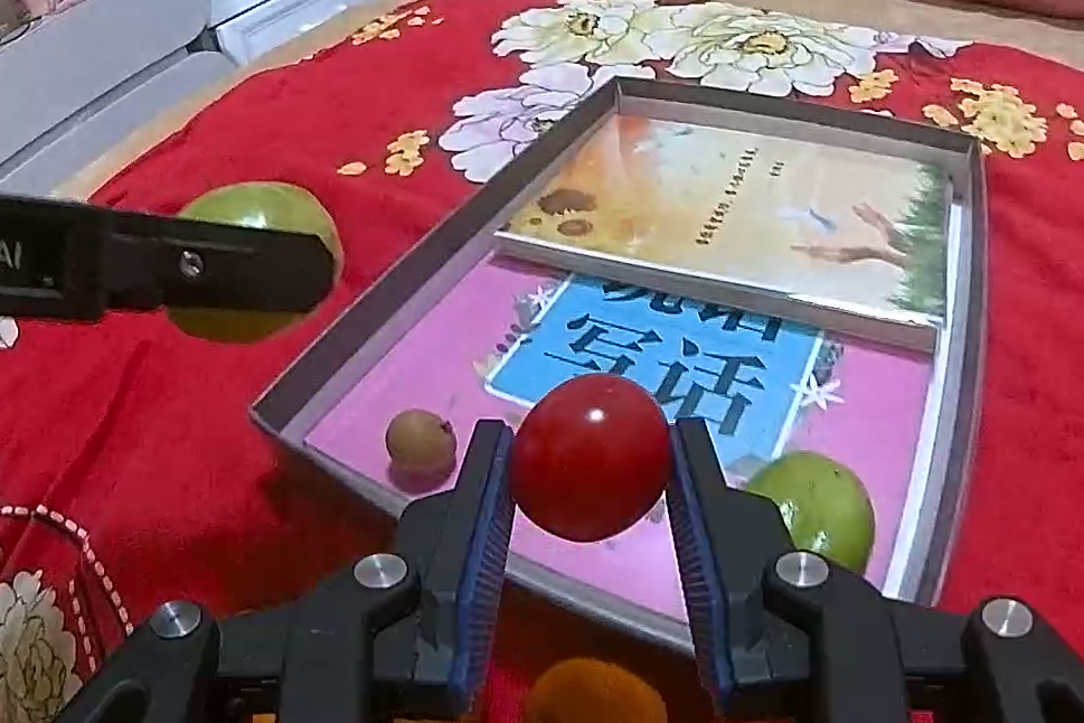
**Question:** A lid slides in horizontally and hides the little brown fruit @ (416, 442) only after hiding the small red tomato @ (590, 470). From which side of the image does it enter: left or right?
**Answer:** right

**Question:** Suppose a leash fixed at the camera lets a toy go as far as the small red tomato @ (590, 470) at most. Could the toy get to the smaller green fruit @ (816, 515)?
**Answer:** no

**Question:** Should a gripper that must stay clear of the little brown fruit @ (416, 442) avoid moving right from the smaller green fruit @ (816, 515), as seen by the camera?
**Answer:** no

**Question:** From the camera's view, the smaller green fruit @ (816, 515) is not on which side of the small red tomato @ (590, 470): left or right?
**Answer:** left

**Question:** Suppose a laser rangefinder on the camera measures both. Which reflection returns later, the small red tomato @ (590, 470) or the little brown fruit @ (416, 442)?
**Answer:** the little brown fruit

